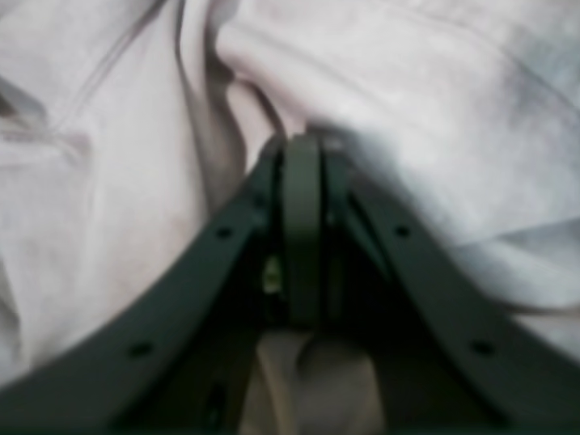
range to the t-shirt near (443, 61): 11 centimetres
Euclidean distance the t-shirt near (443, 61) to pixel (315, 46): 4 centimetres
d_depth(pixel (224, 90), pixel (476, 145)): 3 centimetres
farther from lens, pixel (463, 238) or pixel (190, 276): pixel (463, 238)
